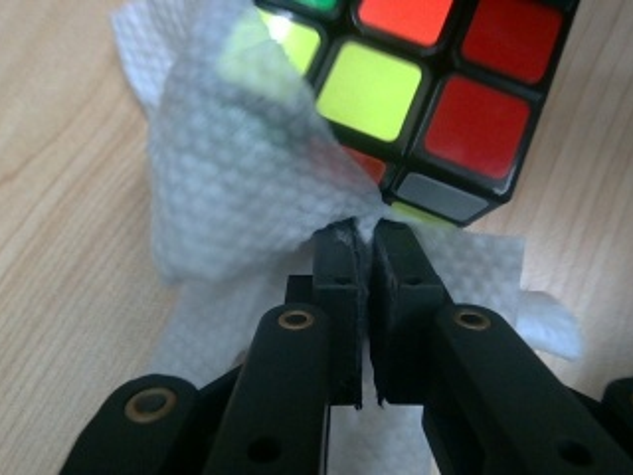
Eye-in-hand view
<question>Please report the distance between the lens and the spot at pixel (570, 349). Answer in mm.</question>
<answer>Maybe 108 mm.</answer>
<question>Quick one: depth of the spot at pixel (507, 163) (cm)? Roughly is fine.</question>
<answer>It's roughly 7 cm from the lens.</answer>
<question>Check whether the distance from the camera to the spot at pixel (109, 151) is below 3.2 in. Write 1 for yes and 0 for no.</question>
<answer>0</answer>
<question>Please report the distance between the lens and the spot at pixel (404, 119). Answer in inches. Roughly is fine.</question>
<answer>3 in or so.</answer>
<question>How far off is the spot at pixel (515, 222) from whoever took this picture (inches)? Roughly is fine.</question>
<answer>That's 5 in.</answer>
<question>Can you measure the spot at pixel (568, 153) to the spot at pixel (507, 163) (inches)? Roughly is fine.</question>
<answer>roughly 3 in</answer>
